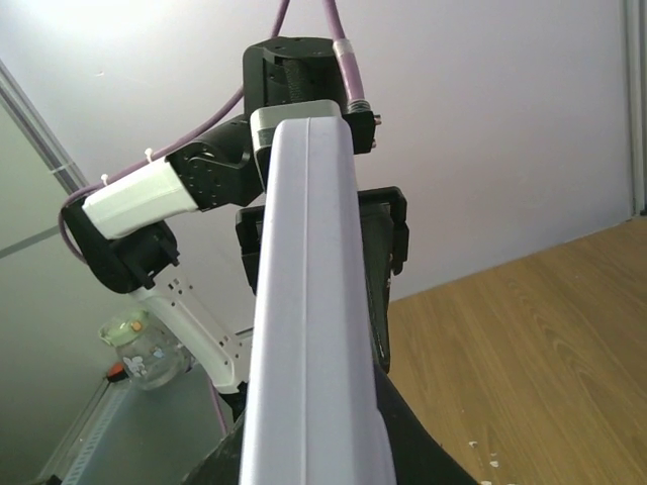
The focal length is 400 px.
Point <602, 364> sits 53.1cm from the camera.
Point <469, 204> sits 79.1cm from the camera.
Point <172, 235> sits 52.0cm from the camera.
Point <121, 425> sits 81.9cm from the camera.
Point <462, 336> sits 66.9cm from the camera.
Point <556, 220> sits 80.8cm from the camera.
